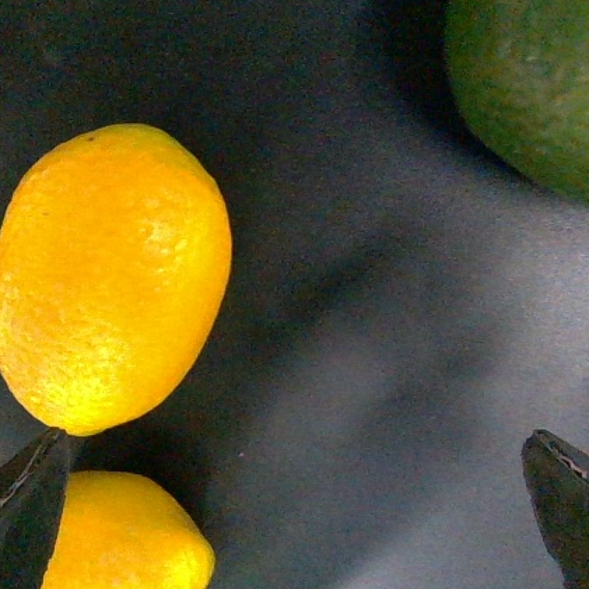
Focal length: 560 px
**Question:** To get to the green fruit at (571,74), does the rounder yellow fruit at (108,276) need to travel up or down in the frame?
**Answer:** up

**Question:** Direction check: does moving the green fruit at (571,74) to the rounder yellow fruit at (108,276) mean going left or right in the image?
**Answer:** left

**Question:** If the gripper moves 0.68in forward, will its fingertips overshoot the rounder yellow fruit at (108,276)? Reply YES or NO.
**Answer:** NO

